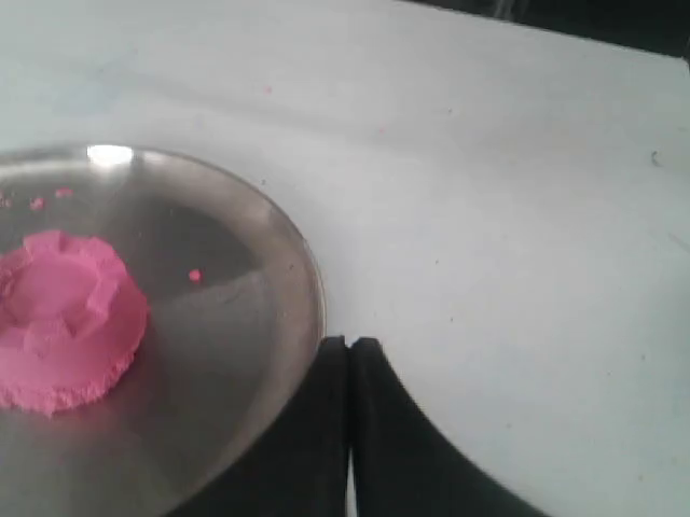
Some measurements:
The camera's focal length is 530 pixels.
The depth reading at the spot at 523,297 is 0.302m.
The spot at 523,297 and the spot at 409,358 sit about 0.082m from each other.
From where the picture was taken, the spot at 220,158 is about 0.364m away.
